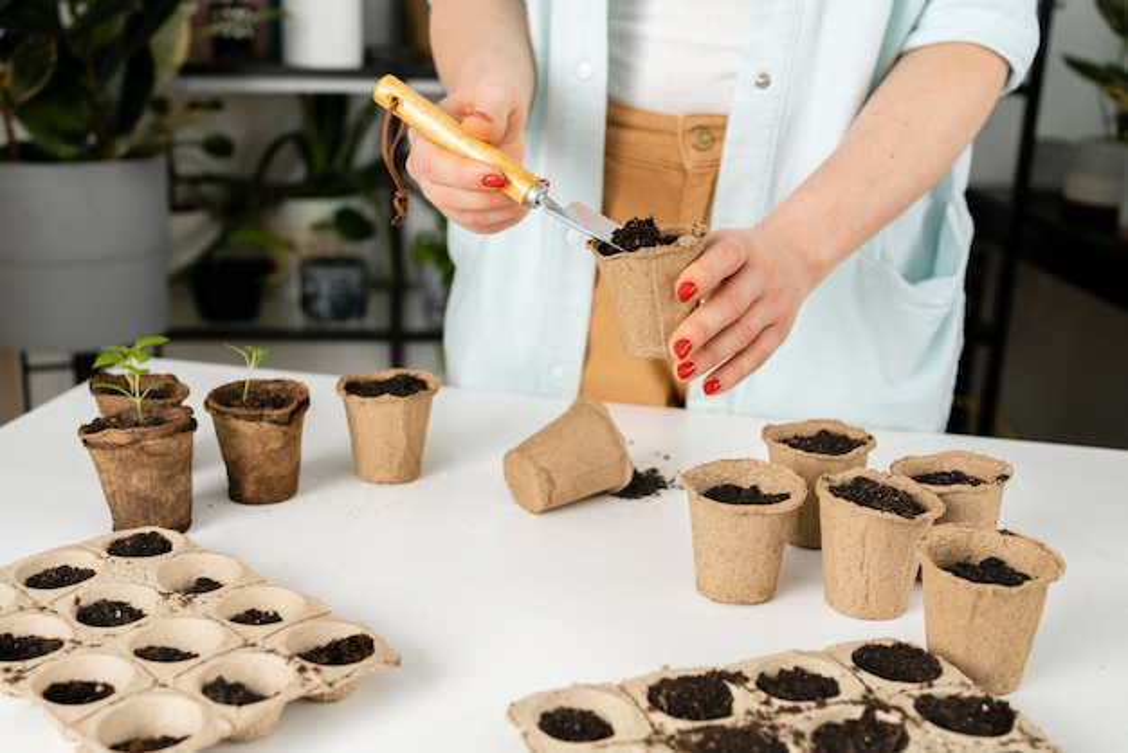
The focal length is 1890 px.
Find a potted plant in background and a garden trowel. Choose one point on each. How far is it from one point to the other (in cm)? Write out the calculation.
Potted plant in background: at (141, 445), depth ≈ 117.2 cm
Garden trowel: at (489, 155), depth ≈ 120.6 cm
Offset in the image plane ≈ 28.3 cm
Depth offset = 120.6 - 117.2 = 3.4 cm
Total distance = sqrt(offset in the image plane^2 + depth offset^2) = sqrt(28.3^2 + 3.4^2) = 28.5 cm
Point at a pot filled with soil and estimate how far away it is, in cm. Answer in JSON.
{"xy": [984, 598], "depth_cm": 102.7}
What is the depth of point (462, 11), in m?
1.460
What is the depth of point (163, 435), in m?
1.178
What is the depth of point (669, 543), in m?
1.209
